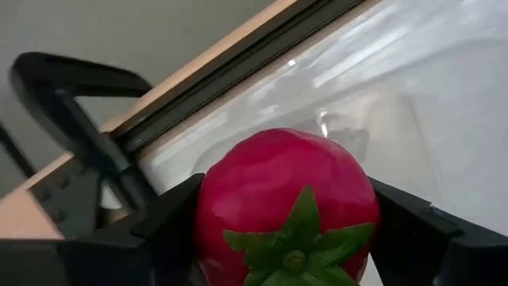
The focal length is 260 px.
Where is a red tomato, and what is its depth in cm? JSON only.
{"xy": [284, 160], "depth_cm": 7.4}
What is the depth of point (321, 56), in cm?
16.7
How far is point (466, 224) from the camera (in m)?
0.07
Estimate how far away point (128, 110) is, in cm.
17.5
